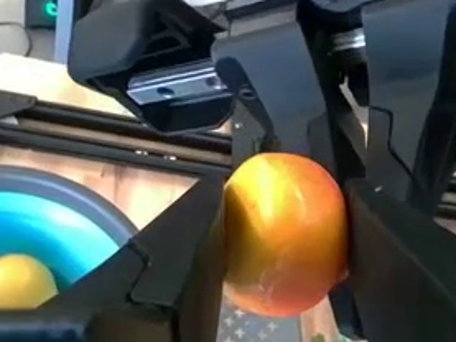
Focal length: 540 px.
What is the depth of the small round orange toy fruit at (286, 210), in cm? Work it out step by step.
Actual size ~ 3.0 cm
Opposite edges: (286, 155), (286, 314)
Size in pixels = 314 - 155 = 159 px
Depth = focal length * actual size / size in pixels = 540 * 3.0 / 159 = 10.2 cm
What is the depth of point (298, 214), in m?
0.094
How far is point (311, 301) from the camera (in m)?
0.100
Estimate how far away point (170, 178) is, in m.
0.664
